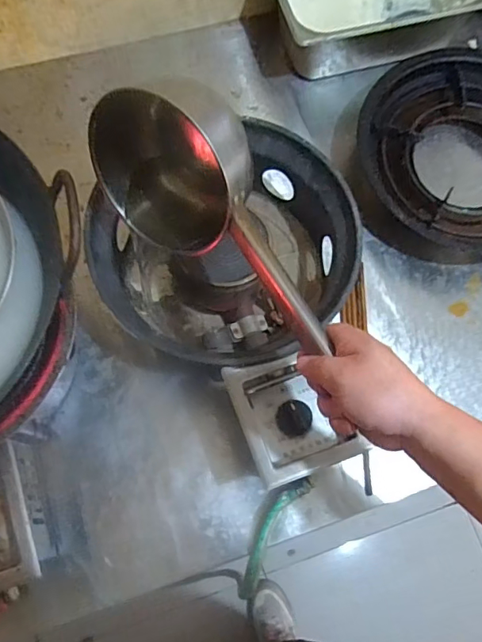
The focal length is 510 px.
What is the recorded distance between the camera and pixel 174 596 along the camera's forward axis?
4.025 feet

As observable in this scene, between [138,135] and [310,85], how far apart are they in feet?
1.34

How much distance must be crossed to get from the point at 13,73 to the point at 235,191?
0.53 metres

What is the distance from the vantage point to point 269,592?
118.5 cm

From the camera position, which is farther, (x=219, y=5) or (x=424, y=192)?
(x=219, y=5)

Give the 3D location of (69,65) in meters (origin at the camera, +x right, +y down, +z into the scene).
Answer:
(-0.258, -0.377, 0.844)

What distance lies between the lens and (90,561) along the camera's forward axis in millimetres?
580

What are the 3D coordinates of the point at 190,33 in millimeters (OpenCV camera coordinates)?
(-77, -442, 879)

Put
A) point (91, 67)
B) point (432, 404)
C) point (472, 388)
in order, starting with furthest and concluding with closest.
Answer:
point (91, 67), point (472, 388), point (432, 404)

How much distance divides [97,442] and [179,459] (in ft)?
0.35

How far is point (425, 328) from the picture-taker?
0.71 m

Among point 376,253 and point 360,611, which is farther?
point 360,611

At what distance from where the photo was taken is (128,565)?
0.58 m

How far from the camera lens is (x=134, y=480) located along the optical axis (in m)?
0.62

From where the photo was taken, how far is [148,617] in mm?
1206

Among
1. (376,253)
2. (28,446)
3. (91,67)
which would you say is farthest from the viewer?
(91,67)

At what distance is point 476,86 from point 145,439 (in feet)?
2.36

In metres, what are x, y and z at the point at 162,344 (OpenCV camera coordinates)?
(-0.089, 0.032, 0.591)

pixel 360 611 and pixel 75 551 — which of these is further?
pixel 360 611

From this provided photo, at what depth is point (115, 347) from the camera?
692mm

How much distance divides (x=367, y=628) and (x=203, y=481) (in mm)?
939

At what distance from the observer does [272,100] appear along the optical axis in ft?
2.80

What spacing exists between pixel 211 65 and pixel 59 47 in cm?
22.9
